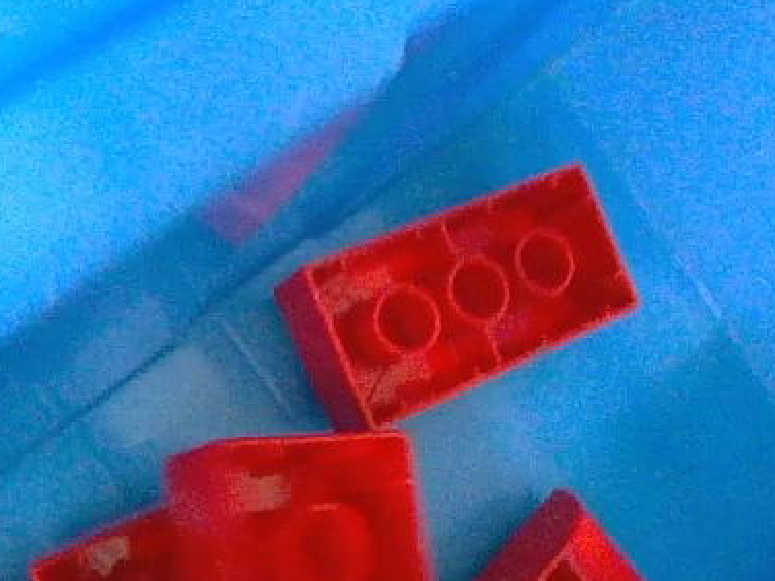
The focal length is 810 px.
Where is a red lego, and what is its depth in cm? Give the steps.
Pixel: (411, 318)
Endpoints: (306, 362), (608, 235)
Size in pixels = sqrt((608 - 306)^2 + (362 - 235)^2) = 328 px
Actual size ≈ 6.7 cm
Distance from the camera = focal length * actual size / size in pixels = 810 * 6.7 / 328 = 16.5 cm
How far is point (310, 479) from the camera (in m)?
0.10
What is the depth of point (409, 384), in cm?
15.1
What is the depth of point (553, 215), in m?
0.16
